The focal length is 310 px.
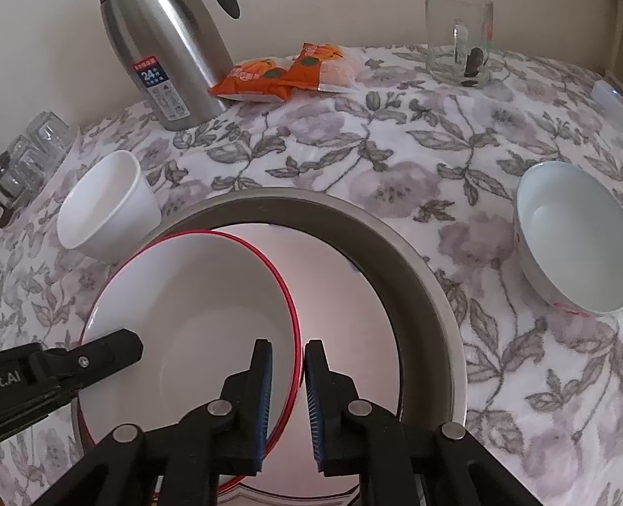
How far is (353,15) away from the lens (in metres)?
0.360

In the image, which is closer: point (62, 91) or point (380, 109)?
point (380, 109)

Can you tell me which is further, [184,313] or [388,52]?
[388,52]

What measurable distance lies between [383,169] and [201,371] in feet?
0.694

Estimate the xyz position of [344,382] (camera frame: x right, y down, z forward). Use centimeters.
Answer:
(1.1, 4.2, 9.4)

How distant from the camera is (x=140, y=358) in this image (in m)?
0.138

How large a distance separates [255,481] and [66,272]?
1.044 ft

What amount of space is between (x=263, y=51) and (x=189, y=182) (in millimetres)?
281

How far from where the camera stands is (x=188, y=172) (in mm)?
307

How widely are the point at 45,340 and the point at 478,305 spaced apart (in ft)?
1.390

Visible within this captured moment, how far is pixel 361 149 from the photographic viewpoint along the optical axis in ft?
0.894

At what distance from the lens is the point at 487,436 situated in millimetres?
143

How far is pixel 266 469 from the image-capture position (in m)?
0.126

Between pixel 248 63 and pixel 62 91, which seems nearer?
pixel 248 63

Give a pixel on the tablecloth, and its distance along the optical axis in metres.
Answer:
[377,155], 0.264 metres

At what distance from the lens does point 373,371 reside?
126 mm

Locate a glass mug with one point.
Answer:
(460, 35)

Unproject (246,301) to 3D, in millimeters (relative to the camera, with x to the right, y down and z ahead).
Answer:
(-31, 23, 144)

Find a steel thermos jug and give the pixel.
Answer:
(167, 45)

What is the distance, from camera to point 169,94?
1.007 feet
